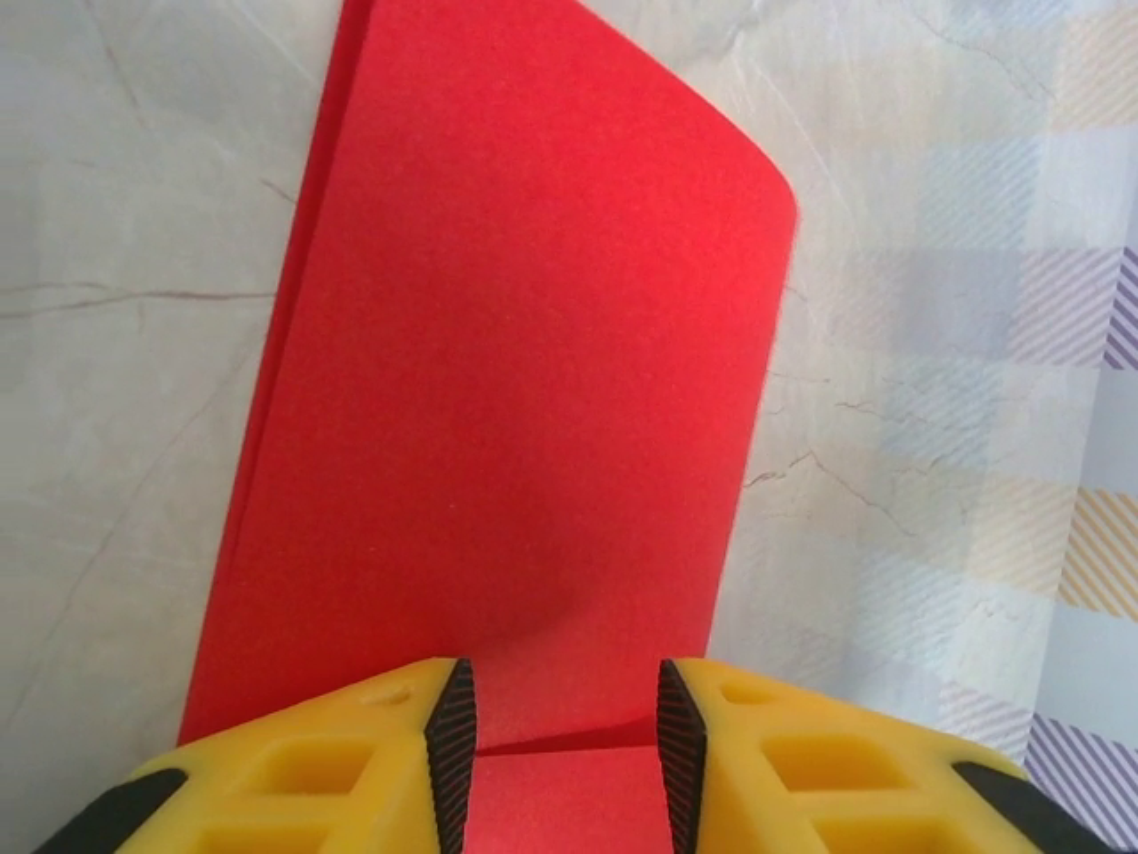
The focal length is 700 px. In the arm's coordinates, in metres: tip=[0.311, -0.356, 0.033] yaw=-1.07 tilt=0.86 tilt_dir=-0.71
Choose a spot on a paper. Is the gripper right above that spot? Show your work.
Paper: pixel (534, 356)
Going straight down, the gripper lands at: (506, 664)
Error right in the image ≈ 0.006 m
Error up in the image ≈ 0.044 m
Image right, in the arm's axes = (cos(yaw), sin(yaw)) = (cos(-1.07), sin(-1.07)) = (0.480, -0.877)
Image up, in the arm's axes = (-sin(yaw), cos(yaw)) = (0.877, 0.480)
Move = error right × image right + error up × image up = 0.006 × (0.480, -0.877) + 0.044 × (0.877, 0.480) = (0.041, 0.016) m
New position = tip + move = (0.311, -0.356) + (0.041, 0.016) = (0.352, -0.340) m
Distance to move = √(0.041² + 0.016²) = 0.044 m
Lined up (within 0.02 m)? 0.044 ≥ 0.02, so no
